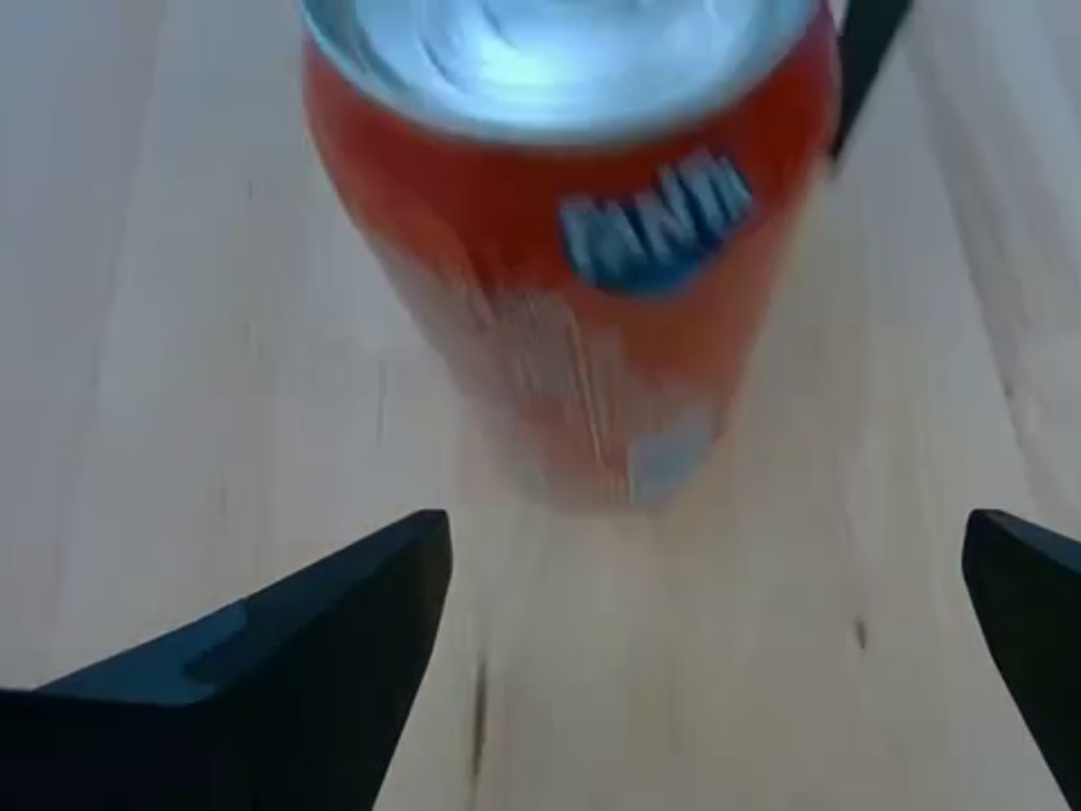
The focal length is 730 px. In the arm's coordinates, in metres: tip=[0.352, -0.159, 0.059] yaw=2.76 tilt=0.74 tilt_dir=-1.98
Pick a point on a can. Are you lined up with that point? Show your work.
Can: pixel (579, 226)
Going straight down, the gripper lands at: (669, 605)
Offset right in the picture ≈ -0.017 m
Offset up in the picture ≈ 0.022 m
Picture right, in the arm's axes = (cos(yaw), sin(yaw)) = (cos(2.76), sin(2.76)) = (-0.928, 0.372)
Picture up, in the arm's axes = (-sin(yaw), cos(yaw)) = (-0.372, -0.928)
Move = offset right × picture right + offset up × picture up = -0.017 × (-0.928, 0.372) + 0.022 × (-0.372, -0.928) = (0.008, -0.027) m
Goal = tip + move = (0.352, -0.159) + (0.008, -0.027) = (0.360, -0.186) m
Distance to move = √(0.008² + (-0.027)²) = 0.028 m
Lined up (within 0.02 m)? 0.028 ≥ 0.02, so no
